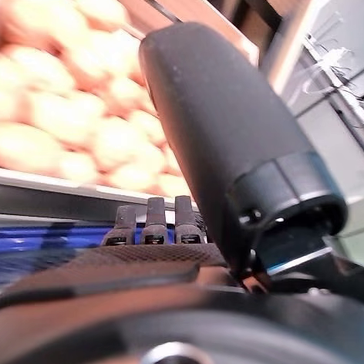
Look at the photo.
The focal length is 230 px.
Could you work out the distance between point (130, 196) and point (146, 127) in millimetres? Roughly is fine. ~88 mm
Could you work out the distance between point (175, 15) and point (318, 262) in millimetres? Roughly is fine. ~343 mm
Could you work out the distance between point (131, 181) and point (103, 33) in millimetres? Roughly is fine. ~154 mm
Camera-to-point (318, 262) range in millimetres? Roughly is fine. ~56 mm
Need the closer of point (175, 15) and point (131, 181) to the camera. point (131, 181)
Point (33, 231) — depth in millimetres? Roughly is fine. ~231 mm
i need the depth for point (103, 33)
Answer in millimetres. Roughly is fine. ~240 mm
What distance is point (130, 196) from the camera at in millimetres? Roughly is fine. ~215 mm
